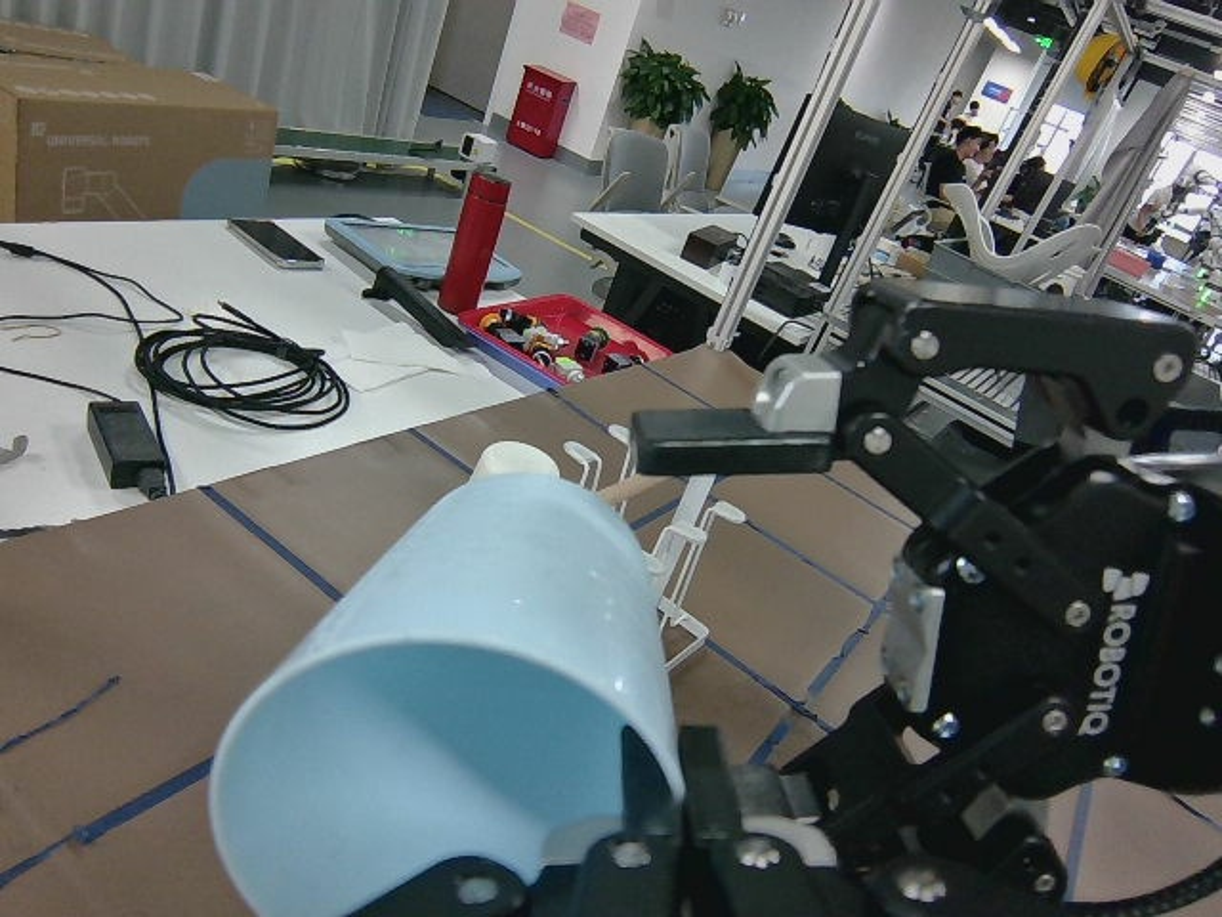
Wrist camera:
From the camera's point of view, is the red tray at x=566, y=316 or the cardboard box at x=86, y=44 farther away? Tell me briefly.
The cardboard box is more distant.
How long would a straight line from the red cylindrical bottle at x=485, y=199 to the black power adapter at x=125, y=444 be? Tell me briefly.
It comes to 0.685 m.
